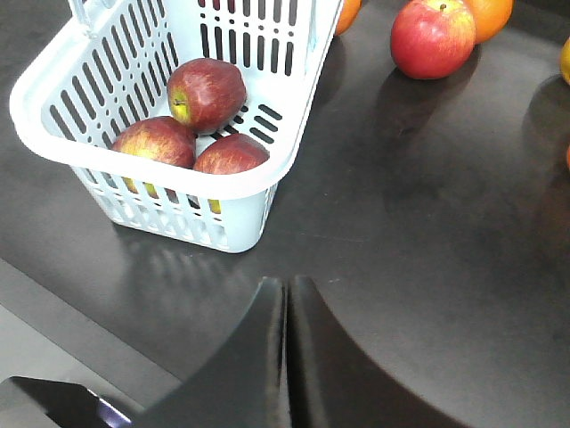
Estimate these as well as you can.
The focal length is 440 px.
At what distance from the camera does the spot at pixel (500, 249) appear? 42.9cm.
The spot at pixel (114, 340) and the spot at pixel (466, 85): which one is nearer to the camera? The spot at pixel (114, 340).
Find the distance between the spot at pixel (520, 131) and the camera. 51.2cm.
For this photo, is the spot at pixel (455, 144) or the spot at pixel (34, 239) closer to the camera? The spot at pixel (34, 239).
Under 70cm from the camera, the spot at pixel (119, 254)? Yes or no? Yes.
Based on this photo, what's the distance between the spot at pixel (34, 239) and the spot at pixel (455, 144)? 43.4cm.
